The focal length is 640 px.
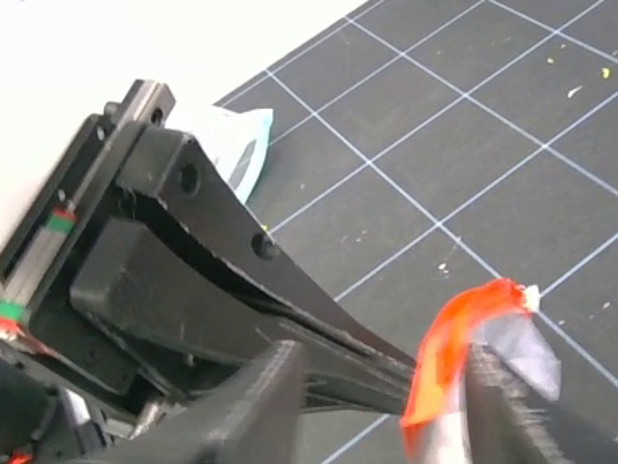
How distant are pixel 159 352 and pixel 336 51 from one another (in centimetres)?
56.0

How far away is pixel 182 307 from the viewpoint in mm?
166

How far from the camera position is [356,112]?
609 mm

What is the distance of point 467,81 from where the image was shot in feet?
1.89

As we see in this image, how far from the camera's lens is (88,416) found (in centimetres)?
48.3

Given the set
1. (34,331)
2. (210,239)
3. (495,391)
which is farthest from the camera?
(210,239)

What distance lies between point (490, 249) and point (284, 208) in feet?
0.63

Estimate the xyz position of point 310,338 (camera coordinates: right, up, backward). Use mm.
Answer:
(1, -32, -191)

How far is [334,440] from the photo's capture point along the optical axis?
0.40 metres

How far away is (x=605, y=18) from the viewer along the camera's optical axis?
560 mm

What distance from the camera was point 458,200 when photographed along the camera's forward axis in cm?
49.0

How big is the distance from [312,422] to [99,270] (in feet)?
0.97

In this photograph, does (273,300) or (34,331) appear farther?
(273,300)

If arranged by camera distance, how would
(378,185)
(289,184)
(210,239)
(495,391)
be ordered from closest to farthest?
(495,391) < (210,239) < (378,185) < (289,184)

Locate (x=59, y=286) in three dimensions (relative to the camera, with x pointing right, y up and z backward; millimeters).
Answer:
(-57, -13, -154)

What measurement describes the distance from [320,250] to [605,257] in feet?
0.71

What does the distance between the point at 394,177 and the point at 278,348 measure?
412 mm

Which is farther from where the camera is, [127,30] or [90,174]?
[127,30]

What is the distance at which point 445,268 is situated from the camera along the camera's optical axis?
1.489ft

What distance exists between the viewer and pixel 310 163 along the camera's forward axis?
0.59m

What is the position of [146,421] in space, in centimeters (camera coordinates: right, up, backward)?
(-5.0, -5.9, -20.0)

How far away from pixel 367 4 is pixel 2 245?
63.7cm

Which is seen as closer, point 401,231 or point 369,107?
point 401,231
